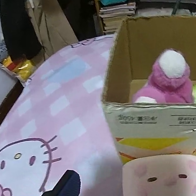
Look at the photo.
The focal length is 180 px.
**Is the spot at pixel <147, 134> nearer to the camera than the spot at pixel <94, 25>, or the other way round? Reply in plain English.**
From the camera's viewpoint, the closer of the spot at pixel <94, 25> and the spot at pixel <147, 134> is the spot at pixel <147, 134>.

**Is the bedspread at pixel <20, 112> nearer to the camera than the pink cushion at pixel <164, 185>, or the other way round? Reply in plain English.**
From the camera's viewpoint, the closer of the pink cushion at pixel <164, 185> and the bedspread at pixel <20, 112> is the pink cushion.

**Is the spot at pixel <175, 25> nearer to the camera than the spot at pixel <179, 61>, or the other way round? Reply in plain English.**
From the camera's viewpoint, the closer of the spot at pixel <179, 61> and the spot at pixel <175, 25> is the spot at pixel <179, 61>.

**Is the spot at pixel <43, 81> nearer to the camera than the pink bear at pixel <168, 80>, or the other way round? Reply in plain English.**
From the camera's viewpoint, the closer of the pink bear at pixel <168, 80> and the spot at pixel <43, 81> is the pink bear at pixel <168, 80>.

**Is the spot at pixel <144, 51> nearer to the camera than the spot at pixel <167, 51>, or the other way round? Reply in plain English.**
From the camera's viewpoint, the closer of the spot at pixel <167, 51> and the spot at pixel <144, 51> is the spot at pixel <167, 51>.

**Determine the distance from the bedspread at pixel <20, 112> to the pink cushion at pixel <164, 185>. A rough figure will do. Reply in plain English.**
Straight-line distance, the bedspread at pixel <20, 112> to the pink cushion at pixel <164, 185>: 31 centimetres.

